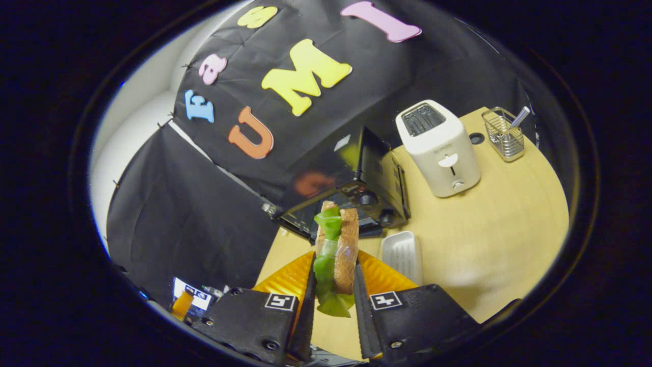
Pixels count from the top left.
whether point (281, 275) is farther from the viewer than the white toaster @ (439, 148)
No

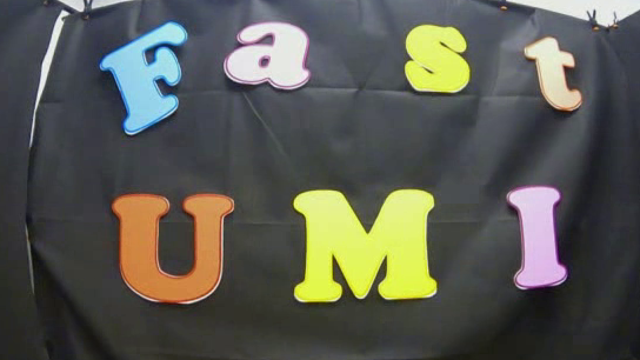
whether point (487, 51) is farther from the viewer than point (213, 248)
Yes

